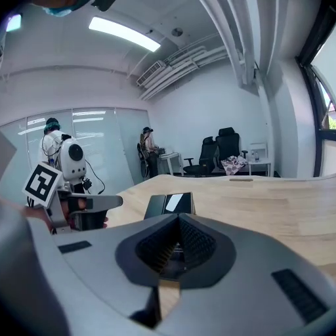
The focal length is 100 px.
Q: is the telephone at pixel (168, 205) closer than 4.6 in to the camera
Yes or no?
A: No
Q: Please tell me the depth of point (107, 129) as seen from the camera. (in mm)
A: About 2345 mm
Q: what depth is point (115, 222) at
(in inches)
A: About 13.9 in
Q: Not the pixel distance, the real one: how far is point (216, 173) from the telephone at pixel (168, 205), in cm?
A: About 236.5 cm
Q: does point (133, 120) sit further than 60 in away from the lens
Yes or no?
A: Yes
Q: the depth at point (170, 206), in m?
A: About 0.231 m
